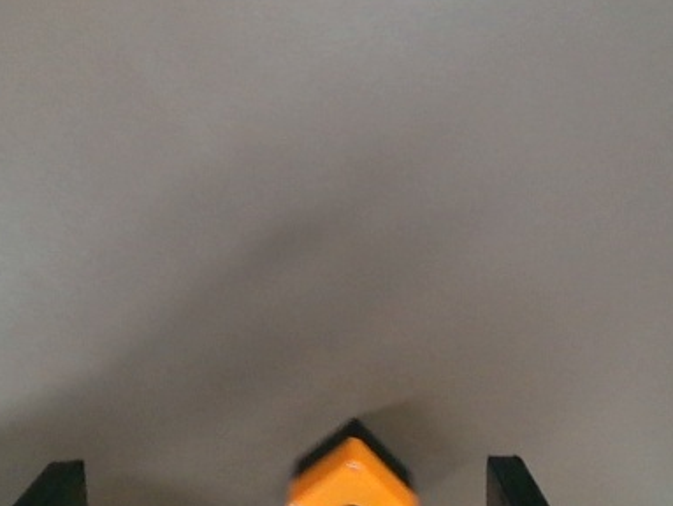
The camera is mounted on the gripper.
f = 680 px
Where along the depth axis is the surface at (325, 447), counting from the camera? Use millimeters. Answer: about 585 millimeters
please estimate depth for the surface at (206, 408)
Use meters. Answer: about 0.59 meters
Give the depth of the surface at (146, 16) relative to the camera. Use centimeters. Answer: about 49 centimeters
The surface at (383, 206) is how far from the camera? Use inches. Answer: about 21 inches
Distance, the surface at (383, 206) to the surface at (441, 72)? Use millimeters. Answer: about 110 millimeters
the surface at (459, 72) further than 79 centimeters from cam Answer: no
